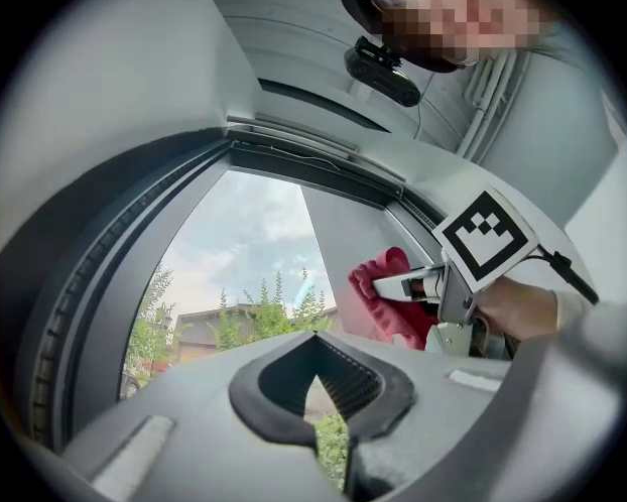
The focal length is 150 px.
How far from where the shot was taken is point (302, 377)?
0.279 ft

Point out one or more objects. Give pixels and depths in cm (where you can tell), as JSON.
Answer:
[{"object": "cloth", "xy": [388, 309], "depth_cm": 19.1}, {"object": "glass", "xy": [241, 257]}]

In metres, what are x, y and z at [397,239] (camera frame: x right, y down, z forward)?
(0.367, -0.052, 0.614)

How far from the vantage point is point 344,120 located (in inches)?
35.77

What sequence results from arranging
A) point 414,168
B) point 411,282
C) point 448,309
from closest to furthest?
point 448,309 < point 411,282 < point 414,168

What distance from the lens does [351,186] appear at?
0.535 m

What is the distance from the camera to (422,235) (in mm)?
467

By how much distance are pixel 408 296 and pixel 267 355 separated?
0.156 m

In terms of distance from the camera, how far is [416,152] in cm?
56.1

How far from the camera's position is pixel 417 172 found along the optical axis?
56.3cm

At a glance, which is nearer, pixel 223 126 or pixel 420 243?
pixel 223 126

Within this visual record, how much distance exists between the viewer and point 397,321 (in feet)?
0.582

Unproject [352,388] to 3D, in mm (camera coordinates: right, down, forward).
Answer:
(22, 77, 66)

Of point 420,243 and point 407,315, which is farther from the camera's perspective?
point 420,243

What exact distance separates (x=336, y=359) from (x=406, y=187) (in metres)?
0.740

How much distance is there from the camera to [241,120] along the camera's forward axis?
0.353m

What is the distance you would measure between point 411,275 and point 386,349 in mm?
103

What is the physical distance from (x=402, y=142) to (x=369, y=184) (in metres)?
0.427
